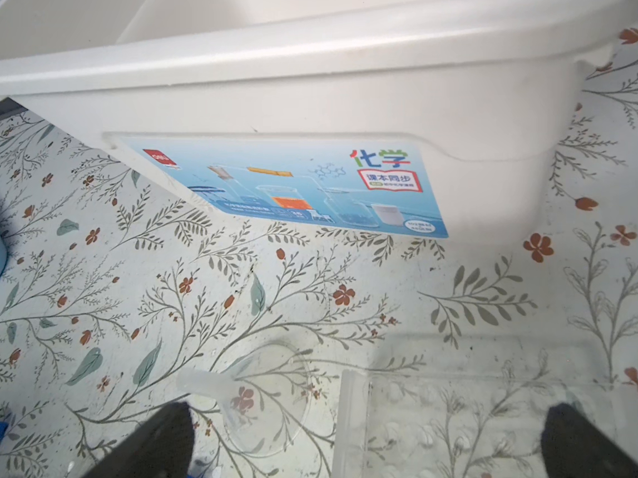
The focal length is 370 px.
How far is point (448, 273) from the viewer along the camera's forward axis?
9.15 inches

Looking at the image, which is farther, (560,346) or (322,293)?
(322,293)

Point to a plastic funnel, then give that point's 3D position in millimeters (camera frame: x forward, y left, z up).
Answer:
(270, 406), at (250, 29, -98)

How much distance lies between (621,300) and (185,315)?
0.960 feet

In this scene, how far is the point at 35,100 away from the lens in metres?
0.213

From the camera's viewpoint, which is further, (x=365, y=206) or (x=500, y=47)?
(x=365, y=206)

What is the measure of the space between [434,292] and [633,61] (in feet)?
0.695

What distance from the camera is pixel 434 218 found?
20.2 cm

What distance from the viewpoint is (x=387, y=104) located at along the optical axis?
0.125m

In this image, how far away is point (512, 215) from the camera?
7.06 inches

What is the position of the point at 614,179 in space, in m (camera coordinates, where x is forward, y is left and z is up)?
(0.208, -0.184, 0.034)

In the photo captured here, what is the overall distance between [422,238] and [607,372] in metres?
0.123

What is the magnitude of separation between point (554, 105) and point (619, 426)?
0.502ft

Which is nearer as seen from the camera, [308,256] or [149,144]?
[149,144]

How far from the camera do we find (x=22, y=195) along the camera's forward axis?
19.23 inches

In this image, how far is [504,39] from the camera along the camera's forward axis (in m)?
0.076

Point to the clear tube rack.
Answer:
[478, 452]

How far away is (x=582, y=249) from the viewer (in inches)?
7.97

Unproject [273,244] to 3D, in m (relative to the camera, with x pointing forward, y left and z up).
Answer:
(0.302, 0.034, -0.003)
